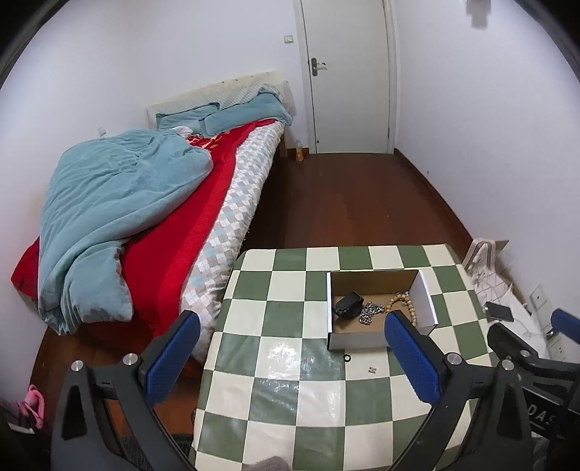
Query: Which one is more distant from the lens: the surface at (249, 180) or the surface at (255, 253)?
Result: the surface at (249, 180)
Query: Which one is more distant from the lens: the surface at (441, 171) or the surface at (193, 187)?
Result: the surface at (441, 171)
Query: Which one is more distant from the lens: the surface at (394, 93) or the surface at (156, 226)?
Result: the surface at (394, 93)
Query: What's the camera depth reading for the surface at (260, 283)?
Result: 480 mm
